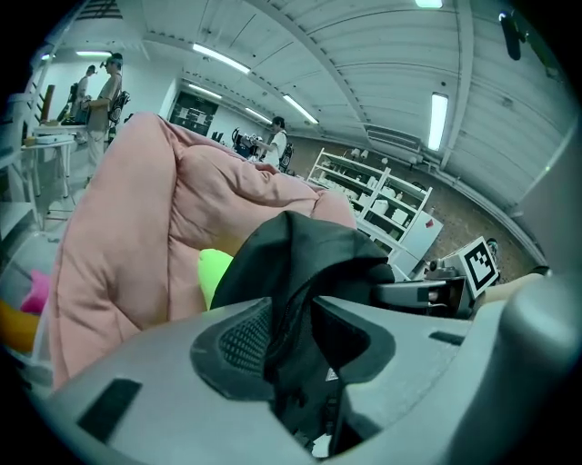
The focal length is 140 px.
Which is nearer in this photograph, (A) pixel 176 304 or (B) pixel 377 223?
(A) pixel 176 304

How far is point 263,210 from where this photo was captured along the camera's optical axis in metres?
0.307

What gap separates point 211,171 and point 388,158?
417.8cm

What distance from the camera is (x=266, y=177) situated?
1.039 feet

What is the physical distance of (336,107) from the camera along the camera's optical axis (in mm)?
2624

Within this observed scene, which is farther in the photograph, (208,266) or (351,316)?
(208,266)

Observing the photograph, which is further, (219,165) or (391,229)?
(391,229)

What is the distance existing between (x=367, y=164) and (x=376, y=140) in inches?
26.46

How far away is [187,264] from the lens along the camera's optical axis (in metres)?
0.230

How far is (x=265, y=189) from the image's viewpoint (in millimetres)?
306

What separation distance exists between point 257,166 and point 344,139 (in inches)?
184.57

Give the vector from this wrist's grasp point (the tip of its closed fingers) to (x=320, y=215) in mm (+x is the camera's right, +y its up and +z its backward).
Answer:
(82, 104, -320)

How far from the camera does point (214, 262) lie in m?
0.211

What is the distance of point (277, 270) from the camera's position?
0.121 meters

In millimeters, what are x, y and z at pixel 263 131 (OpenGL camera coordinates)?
(-1185, 4126, -4841)

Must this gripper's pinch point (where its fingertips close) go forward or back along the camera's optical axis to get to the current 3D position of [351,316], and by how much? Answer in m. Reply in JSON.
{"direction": "back", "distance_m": 0.042}

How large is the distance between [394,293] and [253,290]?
17.6cm

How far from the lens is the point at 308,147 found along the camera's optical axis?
173.41 inches

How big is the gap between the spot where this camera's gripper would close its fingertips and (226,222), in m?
0.220

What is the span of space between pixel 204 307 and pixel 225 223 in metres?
0.174

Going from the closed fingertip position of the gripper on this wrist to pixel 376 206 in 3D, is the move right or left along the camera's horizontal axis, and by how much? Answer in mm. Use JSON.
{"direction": "right", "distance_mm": 1902}

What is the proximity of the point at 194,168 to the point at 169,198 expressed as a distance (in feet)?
0.241

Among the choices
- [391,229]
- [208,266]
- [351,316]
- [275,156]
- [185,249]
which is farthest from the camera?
[391,229]

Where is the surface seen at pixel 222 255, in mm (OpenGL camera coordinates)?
(-123, -43, -225)

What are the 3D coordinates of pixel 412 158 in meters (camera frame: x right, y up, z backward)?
(2.624, 1.600, -2.215)

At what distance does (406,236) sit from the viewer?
2342 millimetres

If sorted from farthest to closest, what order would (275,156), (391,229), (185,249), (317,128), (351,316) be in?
(317,128) → (391,229) → (275,156) → (185,249) → (351,316)
